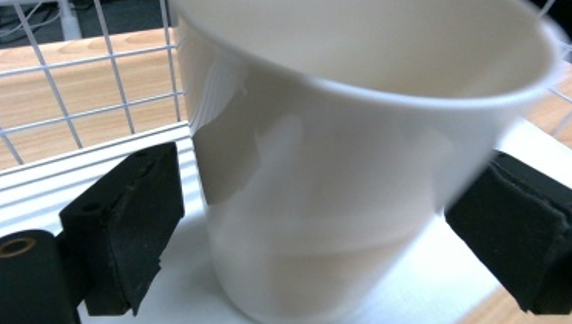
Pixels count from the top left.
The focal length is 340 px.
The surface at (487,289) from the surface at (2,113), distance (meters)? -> 0.277 m or so.
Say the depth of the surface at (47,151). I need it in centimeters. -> Estimated at 18.5 cm.
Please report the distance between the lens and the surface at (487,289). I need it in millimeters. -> The surface at (487,289) sits about 137 mm away.
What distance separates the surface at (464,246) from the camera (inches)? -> The depth is 5.9 in.
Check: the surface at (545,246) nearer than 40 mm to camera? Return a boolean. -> False
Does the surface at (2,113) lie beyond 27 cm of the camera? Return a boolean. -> False
